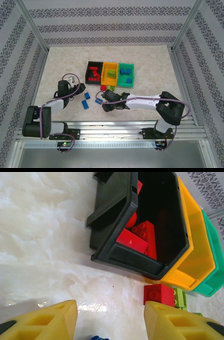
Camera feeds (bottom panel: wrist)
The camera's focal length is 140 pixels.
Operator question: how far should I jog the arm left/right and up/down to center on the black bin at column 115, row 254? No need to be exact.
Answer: Shift it 0.01 m to the right and 0.01 m up.
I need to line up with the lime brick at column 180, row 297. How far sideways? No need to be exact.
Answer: Approximately 0.12 m to the right.
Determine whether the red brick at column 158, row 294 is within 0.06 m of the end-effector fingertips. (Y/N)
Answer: N.
